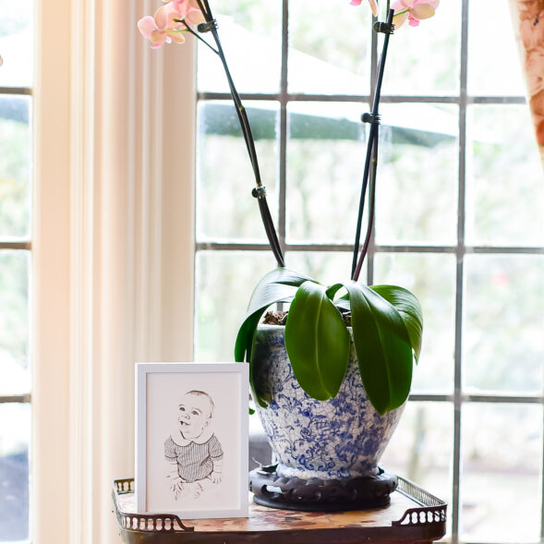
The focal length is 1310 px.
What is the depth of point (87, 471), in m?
1.98
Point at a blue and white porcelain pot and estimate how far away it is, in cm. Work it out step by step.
Pixel: (314, 420)
Endpoints: (253, 357), (376, 472)
Apparent size = √((376 - 253)² + (472 - 357)²) = 168 px
Actual size ≈ 21.7 cm
Depth = focal length · actual size / apparent size = 1310 · 21.7 / 168 = 169.2 cm
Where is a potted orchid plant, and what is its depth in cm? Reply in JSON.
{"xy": [318, 312], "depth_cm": 164.0}
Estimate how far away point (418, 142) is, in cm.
210.7
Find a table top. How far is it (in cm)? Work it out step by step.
Pixel: (282, 524)
Endpoints: (118, 526), (444, 518)
Apparent size = √((444 - 118)² + (526 - 518)²) = 326 px
Actual size ≈ 40.9 cm
Depth = focal length · actual size / apparent size = 1310 · 40.9 / 326 = 164.4 cm
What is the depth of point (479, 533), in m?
2.14
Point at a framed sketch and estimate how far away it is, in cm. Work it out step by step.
Pixel: (191, 441)
Endpoints: (191, 363), (193, 518)
Apparent size = √((193 - 191)² + (518 - 363)²) = 155 px
Actual size ≈ 19.7 cm
Depth = focal length · actual size / apparent size = 1310 · 19.7 / 155 = 166.5 cm
